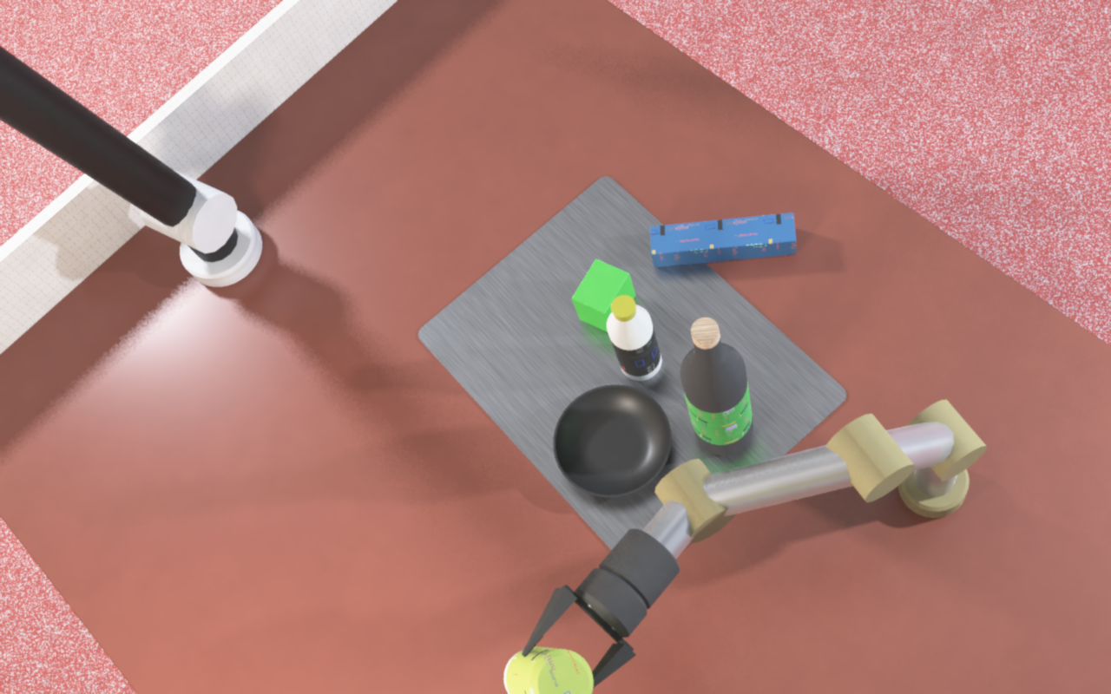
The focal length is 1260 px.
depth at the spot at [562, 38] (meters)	1.94
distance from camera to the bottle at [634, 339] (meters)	1.57
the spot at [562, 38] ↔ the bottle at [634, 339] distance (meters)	0.60
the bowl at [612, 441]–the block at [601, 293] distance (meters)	0.19
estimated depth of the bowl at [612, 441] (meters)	1.65
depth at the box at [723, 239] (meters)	1.70
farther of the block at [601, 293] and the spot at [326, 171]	spot at [326, 171]
